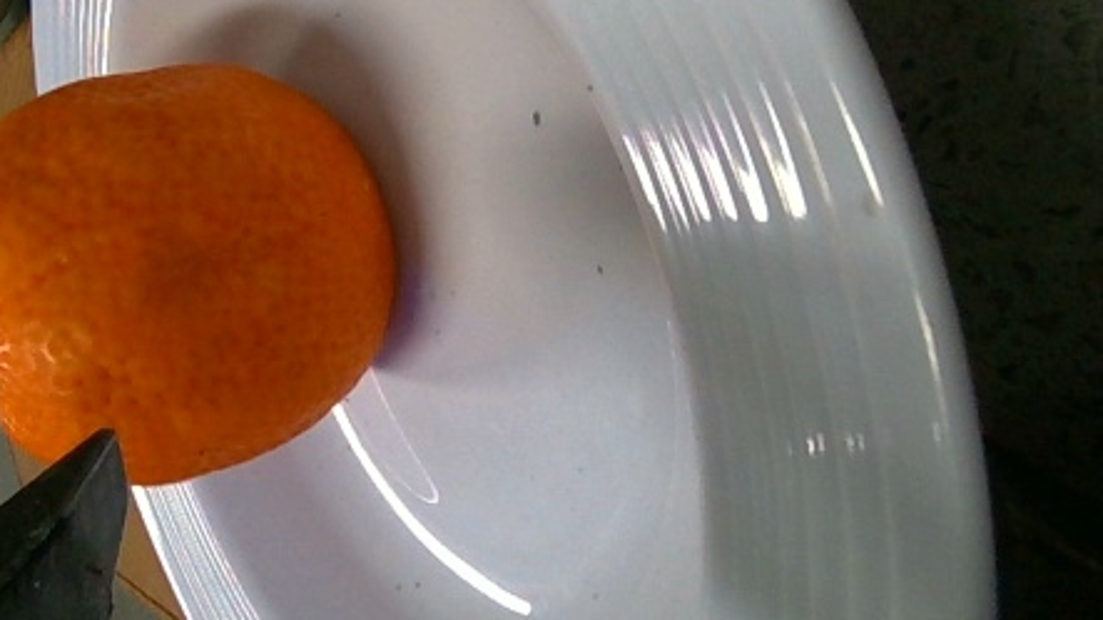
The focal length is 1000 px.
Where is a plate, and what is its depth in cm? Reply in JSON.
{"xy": [633, 544], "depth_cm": 13.7}
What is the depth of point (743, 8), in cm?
6.5
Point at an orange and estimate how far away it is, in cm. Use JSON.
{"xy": [168, 235], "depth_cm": 13.8}
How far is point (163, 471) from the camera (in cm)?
14.8
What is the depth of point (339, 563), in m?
0.199
